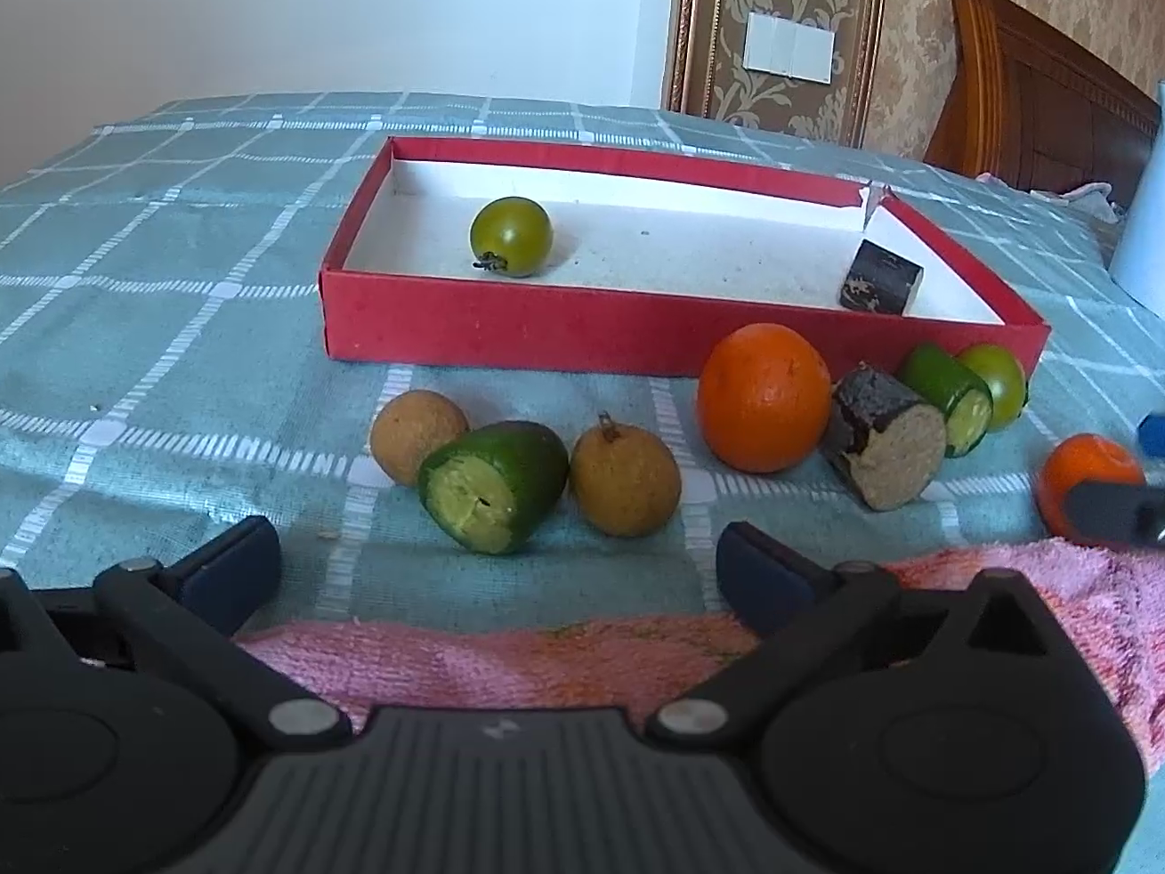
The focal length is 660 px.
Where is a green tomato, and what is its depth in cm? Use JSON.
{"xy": [511, 237], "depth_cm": 26.5}
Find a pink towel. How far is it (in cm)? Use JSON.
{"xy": [518, 662], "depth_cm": 11.6}
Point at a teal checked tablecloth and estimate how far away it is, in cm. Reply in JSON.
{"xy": [73, 337], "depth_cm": 22.7}
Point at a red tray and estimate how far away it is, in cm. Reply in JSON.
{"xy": [518, 328], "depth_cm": 21.5}
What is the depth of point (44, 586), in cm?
12.8
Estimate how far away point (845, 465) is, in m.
0.175
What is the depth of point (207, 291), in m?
0.264
